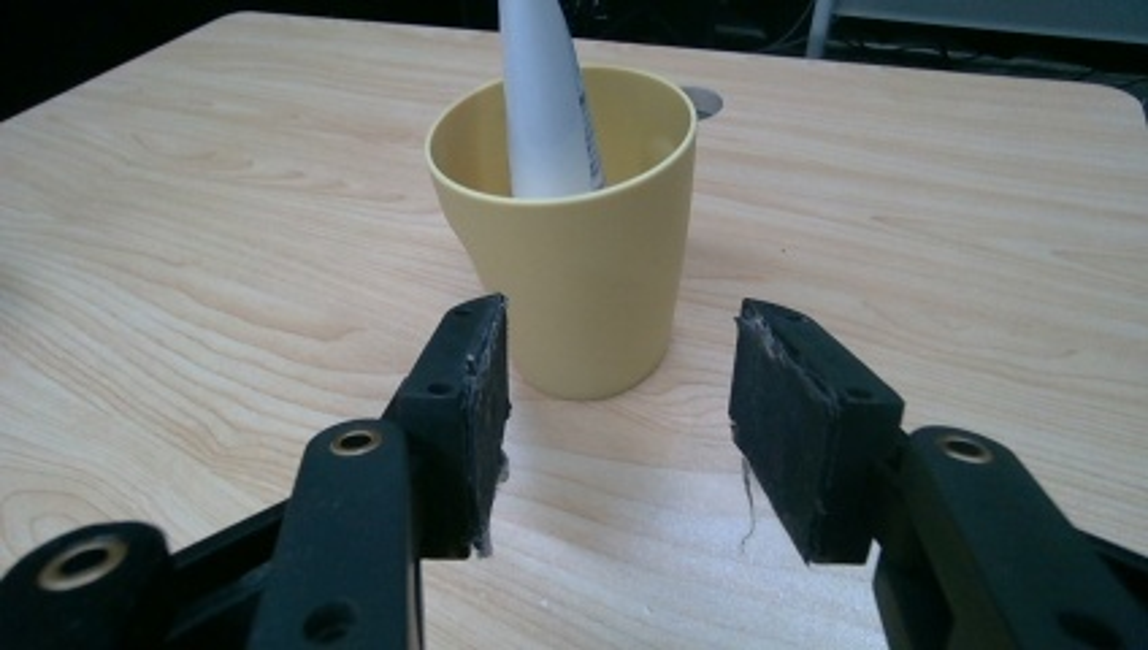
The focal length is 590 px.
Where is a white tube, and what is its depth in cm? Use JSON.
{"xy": [550, 142], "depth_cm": 16.9}
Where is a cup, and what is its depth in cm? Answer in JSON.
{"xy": [580, 253], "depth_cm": 16.9}
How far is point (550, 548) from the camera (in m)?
0.20
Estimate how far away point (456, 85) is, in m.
0.45
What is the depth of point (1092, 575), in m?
0.05
